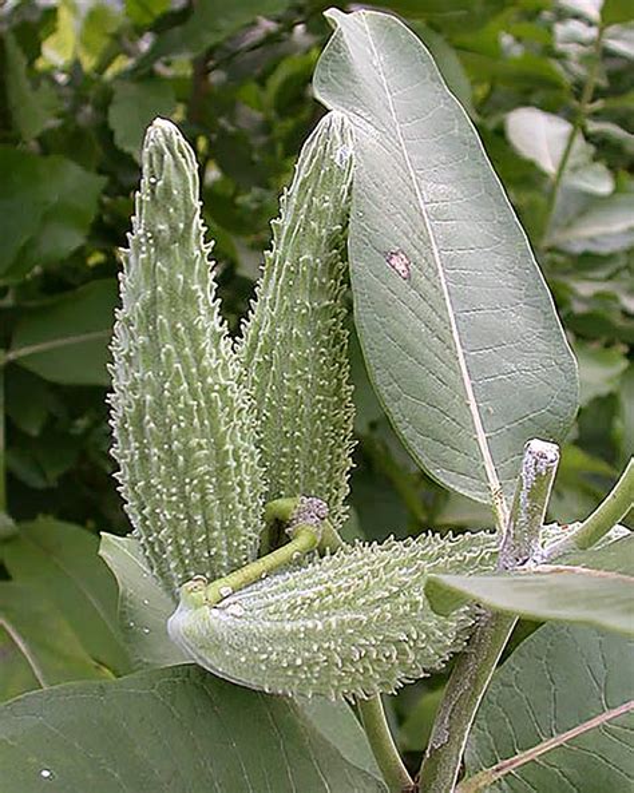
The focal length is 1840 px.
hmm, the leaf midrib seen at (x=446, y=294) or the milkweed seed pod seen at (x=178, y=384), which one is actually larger The leaf midrib.
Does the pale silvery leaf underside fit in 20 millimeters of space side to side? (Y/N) N.
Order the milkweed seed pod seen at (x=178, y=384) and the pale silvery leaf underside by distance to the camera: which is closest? The milkweed seed pod.
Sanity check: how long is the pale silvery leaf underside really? Approximately 118 millimeters.
